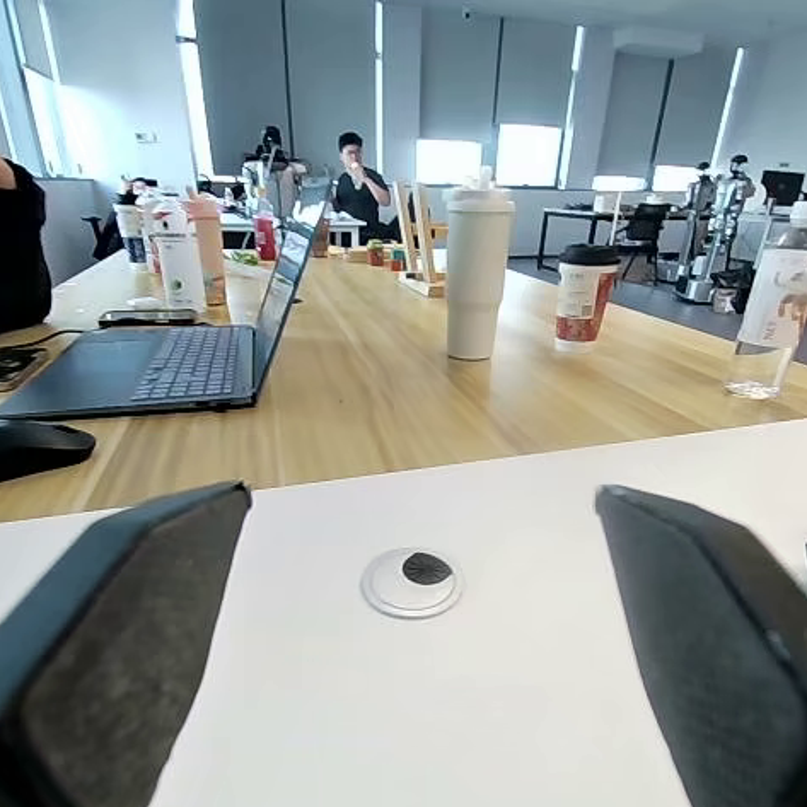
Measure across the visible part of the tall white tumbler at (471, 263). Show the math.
Physical size ~ 7.0 cm
Edge pixels: (445, 263), (505, 265)
Size in the image = sqrt((505 - 445)**2 + (265 - 263)**2) = 60 px
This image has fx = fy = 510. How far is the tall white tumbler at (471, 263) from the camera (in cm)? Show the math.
Depth = focal length * physical size / size in the image = 510 * 7.0 / 60 = 59.5 cm
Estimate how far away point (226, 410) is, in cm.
48.7
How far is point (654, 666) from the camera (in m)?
0.078
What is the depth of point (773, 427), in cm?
47.5
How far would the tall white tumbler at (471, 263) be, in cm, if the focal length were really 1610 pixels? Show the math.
Depth = focal length * physical size / size in the image = 1610 * 7.0 / 60 = 187.8 cm
